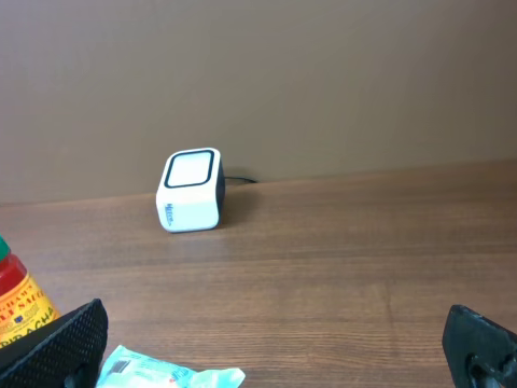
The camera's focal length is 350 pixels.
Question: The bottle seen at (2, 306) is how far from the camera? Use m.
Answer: 0.234 m.

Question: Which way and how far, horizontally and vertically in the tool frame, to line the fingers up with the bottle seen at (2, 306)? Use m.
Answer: Left: 0.185 m, then down: 0.096 m.

